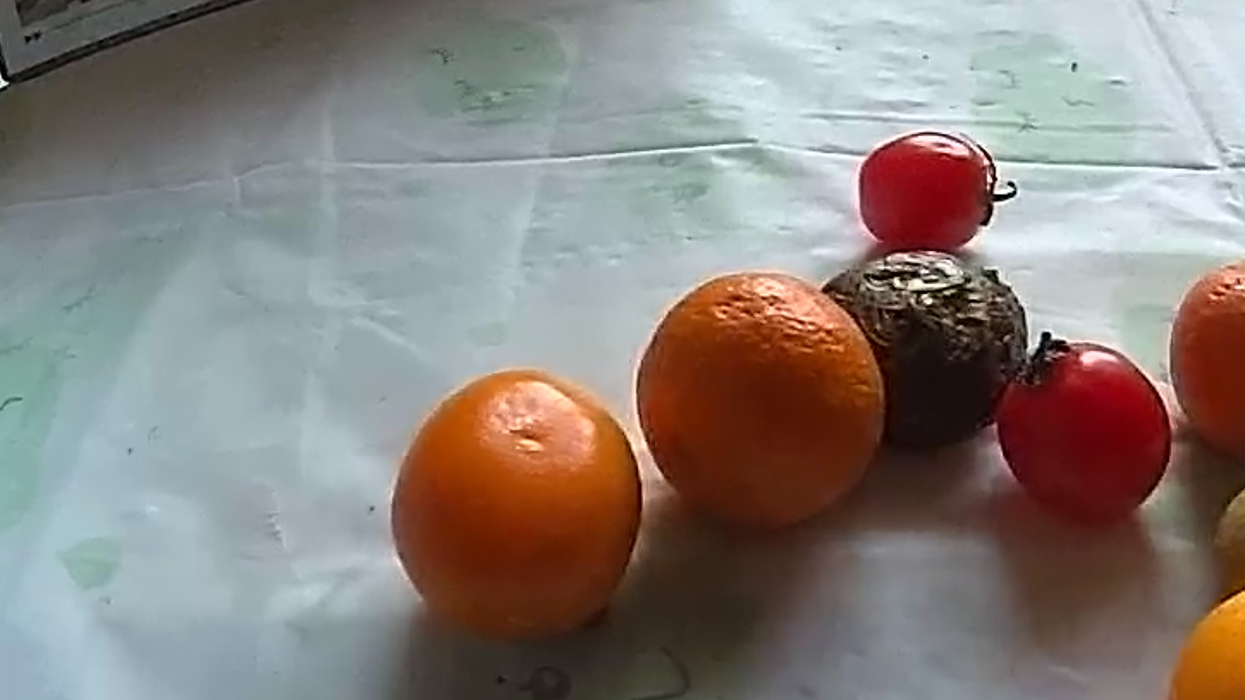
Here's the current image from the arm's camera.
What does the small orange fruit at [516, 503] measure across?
Around 3.5 centimetres
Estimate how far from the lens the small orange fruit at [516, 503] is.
Around 14.1 centimetres
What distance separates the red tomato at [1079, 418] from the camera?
Around 15.8 centimetres
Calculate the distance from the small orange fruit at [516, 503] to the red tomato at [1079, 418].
Around 8.6 centimetres
